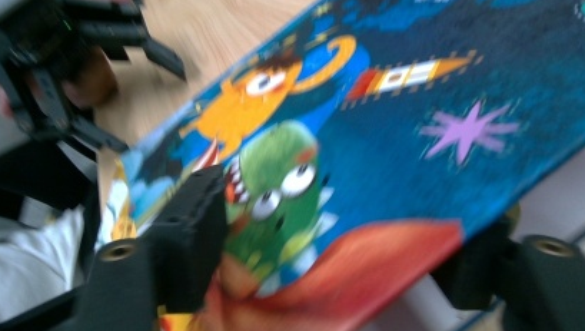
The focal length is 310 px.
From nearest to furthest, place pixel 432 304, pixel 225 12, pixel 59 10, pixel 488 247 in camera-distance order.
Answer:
pixel 488 247 → pixel 432 304 → pixel 59 10 → pixel 225 12

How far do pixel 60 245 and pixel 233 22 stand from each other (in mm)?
278

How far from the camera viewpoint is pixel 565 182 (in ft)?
0.40

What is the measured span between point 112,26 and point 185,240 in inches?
9.82

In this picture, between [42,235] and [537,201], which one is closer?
[537,201]

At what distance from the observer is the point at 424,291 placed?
0.12 m

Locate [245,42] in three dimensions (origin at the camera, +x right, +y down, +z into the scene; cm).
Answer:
(-4.1, -10.7, 27.0)

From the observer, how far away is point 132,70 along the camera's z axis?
13.09 inches

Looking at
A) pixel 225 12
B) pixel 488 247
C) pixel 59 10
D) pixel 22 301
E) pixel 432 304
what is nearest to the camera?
pixel 488 247

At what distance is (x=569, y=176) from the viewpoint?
0.397 ft

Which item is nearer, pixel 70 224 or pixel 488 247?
pixel 488 247

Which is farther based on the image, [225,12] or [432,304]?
[225,12]

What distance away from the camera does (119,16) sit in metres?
0.25

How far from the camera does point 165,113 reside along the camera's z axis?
10.34 inches

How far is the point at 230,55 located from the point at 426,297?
0.767 ft

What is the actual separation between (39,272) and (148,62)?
226 mm

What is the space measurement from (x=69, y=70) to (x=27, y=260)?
0.18 meters

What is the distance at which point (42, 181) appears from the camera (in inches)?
16.03

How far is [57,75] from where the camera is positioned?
23.6 cm

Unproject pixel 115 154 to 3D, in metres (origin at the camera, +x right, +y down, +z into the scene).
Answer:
(-0.149, -0.010, 0.259)

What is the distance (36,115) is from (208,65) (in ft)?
0.44

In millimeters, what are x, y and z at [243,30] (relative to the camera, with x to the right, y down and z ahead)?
(-44, -122, 281)

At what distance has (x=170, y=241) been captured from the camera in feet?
0.22
